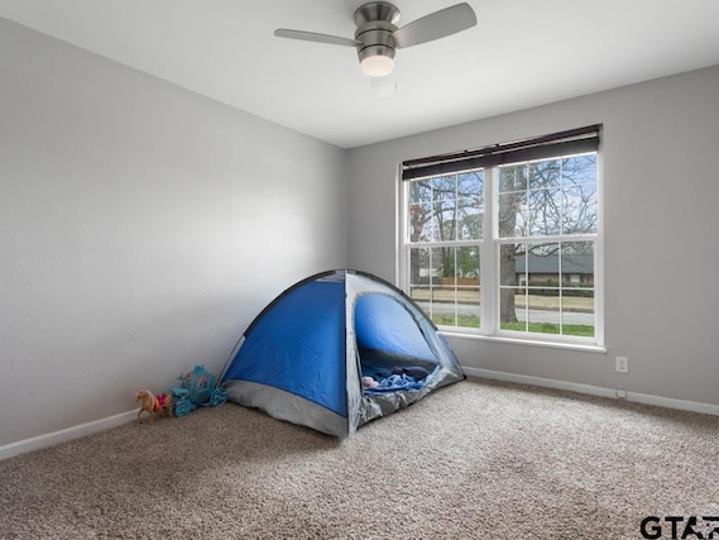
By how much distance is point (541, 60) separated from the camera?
7.81ft

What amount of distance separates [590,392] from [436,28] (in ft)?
8.45

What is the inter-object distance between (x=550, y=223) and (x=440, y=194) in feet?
3.23

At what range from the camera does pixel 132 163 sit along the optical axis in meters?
2.48

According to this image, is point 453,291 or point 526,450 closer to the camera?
point 526,450

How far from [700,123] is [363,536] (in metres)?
2.99

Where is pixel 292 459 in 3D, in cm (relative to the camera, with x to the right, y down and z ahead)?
(-33, 92, 198)

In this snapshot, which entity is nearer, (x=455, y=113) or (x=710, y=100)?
(x=710, y=100)

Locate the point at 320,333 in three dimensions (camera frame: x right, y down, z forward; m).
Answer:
(-0.25, 0.40, 2.55)

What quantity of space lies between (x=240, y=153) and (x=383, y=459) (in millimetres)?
2373

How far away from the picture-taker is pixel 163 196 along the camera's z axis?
8.65 ft

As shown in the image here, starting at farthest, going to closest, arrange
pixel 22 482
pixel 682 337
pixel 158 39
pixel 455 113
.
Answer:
pixel 455 113
pixel 682 337
pixel 158 39
pixel 22 482

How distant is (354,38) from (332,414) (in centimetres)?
200

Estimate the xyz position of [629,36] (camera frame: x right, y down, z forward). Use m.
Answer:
(1.43, -1.24, 2.14)

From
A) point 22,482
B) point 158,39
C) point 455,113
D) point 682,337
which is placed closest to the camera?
point 22,482

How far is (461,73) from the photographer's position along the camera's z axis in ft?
8.37

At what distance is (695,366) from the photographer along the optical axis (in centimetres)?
253

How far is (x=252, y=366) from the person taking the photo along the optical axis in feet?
9.14

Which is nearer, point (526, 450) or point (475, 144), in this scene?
point (526, 450)

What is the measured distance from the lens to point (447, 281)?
3.63 metres

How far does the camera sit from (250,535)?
1.42m

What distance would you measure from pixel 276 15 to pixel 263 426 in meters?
2.19

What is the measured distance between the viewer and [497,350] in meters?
3.27
